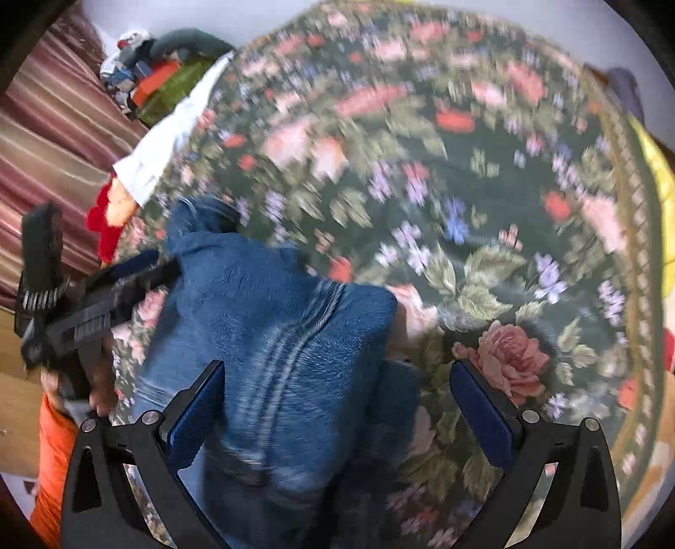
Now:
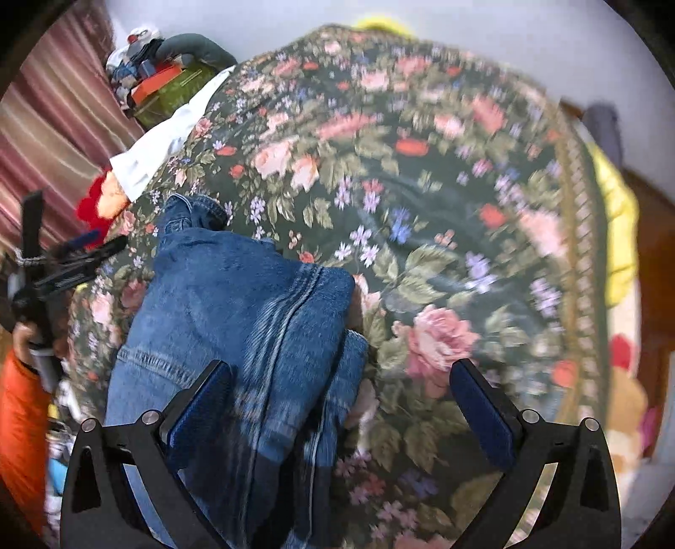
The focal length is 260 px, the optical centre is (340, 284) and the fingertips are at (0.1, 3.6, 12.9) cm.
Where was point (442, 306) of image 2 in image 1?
[510, 322]
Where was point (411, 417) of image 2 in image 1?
[471, 447]
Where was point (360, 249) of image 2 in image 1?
[408, 252]
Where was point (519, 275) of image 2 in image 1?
[587, 277]
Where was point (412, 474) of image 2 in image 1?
[469, 503]
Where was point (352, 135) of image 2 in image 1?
[380, 109]
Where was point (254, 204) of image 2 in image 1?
[271, 200]
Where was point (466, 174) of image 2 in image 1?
[522, 153]
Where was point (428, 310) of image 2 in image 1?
[495, 327]
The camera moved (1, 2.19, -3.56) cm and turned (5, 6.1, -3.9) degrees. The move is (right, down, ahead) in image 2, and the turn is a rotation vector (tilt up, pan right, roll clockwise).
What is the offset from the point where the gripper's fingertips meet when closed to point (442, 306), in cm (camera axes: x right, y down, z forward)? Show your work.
In image 1: (510, 322)
Lens distortion: too large to triangulate
Estimated depth: about 15.8 cm
Right of the camera: about 6.6 cm
Down from the camera: about 1.4 cm
Offset = (right, down, depth) - fingertips = (6.6, 1.4, 15.8) - (0.1, 3.6, 12.9) = (6.5, -2.2, 2.9) cm
Would the fingertips close on that exact spot? no
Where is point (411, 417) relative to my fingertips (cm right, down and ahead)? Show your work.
In image 1: (471, 447)
Lens distortion: too large to triangulate
Estimated depth: about 14.6 cm
Right of the camera: about 4.6 cm
Down from the camera: about 8.5 cm
Offset = (right, down, depth) - fingertips = (4.6, 8.5, 14.6) - (0.1, 3.6, 12.9) = (4.5, 4.9, 1.7) cm
Would the fingertips close on that exact spot? no
